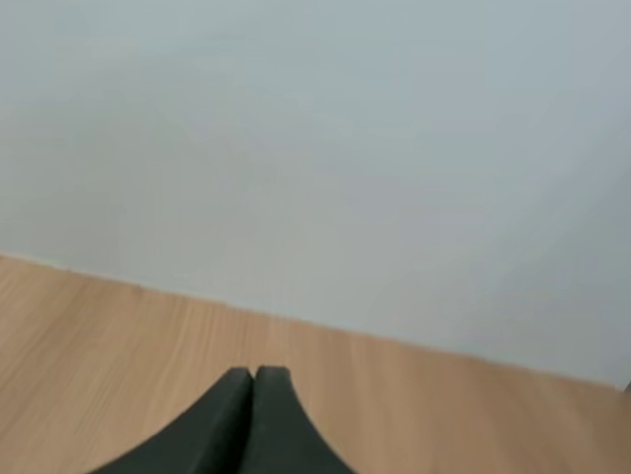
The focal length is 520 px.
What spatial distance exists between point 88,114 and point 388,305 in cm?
33.1

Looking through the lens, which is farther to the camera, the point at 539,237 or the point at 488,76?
the point at 539,237

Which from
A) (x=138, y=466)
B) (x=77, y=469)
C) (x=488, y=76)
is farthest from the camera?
(x=488, y=76)

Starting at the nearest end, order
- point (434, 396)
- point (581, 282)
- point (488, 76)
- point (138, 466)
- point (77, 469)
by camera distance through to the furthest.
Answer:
point (138, 466) < point (77, 469) < point (488, 76) < point (434, 396) < point (581, 282)

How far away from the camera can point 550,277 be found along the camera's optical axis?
0.52 m

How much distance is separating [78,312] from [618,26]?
20.22 inches

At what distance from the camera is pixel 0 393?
1.176ft

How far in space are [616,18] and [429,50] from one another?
152mm

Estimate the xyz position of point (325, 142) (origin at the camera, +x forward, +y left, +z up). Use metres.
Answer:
(0.458, -0.009, 0.082)

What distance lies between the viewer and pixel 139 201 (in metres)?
0.48

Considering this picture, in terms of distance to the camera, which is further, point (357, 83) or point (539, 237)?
point (539, 237)

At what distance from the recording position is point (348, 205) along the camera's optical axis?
19.01 inches

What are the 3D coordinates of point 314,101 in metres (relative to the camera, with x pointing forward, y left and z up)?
(0.444, 0.001, 0.114)

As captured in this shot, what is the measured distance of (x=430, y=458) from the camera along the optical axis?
40.6cm

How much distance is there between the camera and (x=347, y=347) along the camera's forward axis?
0.51 meters

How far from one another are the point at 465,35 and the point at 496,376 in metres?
0.33

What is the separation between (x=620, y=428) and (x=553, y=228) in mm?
210

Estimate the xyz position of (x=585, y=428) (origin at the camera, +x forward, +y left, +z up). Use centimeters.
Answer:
(49.1, -25.8, -18.3)

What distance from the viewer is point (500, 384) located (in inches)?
20.56

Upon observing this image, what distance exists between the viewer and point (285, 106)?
17.50 inches

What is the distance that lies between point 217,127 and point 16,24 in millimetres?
176

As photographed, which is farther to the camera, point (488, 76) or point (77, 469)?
point (488, 76)

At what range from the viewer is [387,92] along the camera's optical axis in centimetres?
44.1
